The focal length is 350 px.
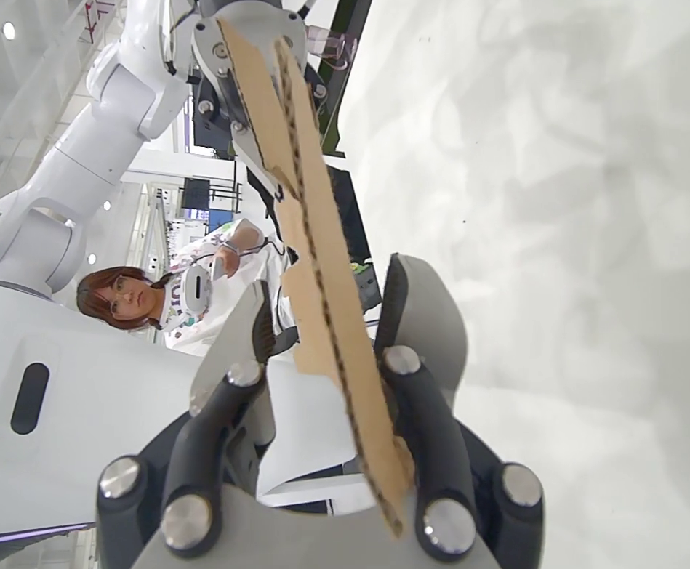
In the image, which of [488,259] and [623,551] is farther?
[488,259]

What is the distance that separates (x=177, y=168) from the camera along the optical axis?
520.4 cm

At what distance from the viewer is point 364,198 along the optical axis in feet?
1.823

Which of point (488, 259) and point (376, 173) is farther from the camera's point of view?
point (376, 173)

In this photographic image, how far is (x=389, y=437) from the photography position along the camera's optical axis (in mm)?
74

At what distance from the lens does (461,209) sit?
334 mm

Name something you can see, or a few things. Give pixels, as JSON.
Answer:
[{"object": "doubled cardboard", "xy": [307, 220]}]

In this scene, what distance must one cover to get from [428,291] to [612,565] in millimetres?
228

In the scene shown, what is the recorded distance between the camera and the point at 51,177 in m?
0.435

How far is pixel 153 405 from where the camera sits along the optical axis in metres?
0.408

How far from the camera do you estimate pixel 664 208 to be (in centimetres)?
17.4

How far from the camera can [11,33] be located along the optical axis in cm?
412.4

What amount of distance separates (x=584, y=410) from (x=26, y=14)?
7424 millimetres

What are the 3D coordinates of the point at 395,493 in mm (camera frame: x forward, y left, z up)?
(64, -9, -39)

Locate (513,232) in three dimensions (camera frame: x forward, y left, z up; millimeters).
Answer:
(273, -131, 41)

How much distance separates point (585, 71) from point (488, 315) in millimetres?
187

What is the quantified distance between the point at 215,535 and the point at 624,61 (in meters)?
0.284

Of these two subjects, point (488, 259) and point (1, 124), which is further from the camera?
point (1, 124)
